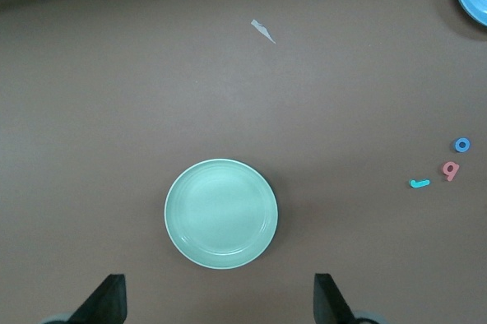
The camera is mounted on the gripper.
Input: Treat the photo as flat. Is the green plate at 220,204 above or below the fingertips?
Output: above
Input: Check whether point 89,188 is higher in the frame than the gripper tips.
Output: yes
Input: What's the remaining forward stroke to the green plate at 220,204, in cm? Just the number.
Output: 40.7
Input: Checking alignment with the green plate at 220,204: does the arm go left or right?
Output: left
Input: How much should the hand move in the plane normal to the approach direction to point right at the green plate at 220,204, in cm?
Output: left: 2.7 and down: 5.2
